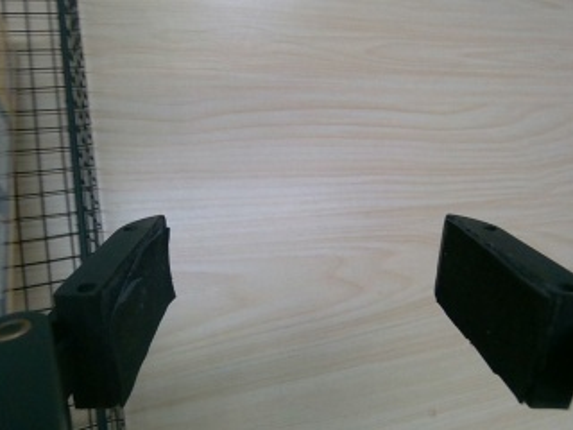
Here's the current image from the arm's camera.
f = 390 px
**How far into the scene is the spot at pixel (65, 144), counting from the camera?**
224 mm

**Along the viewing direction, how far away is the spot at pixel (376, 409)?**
251 mm

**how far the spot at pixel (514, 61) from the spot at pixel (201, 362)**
370 mm

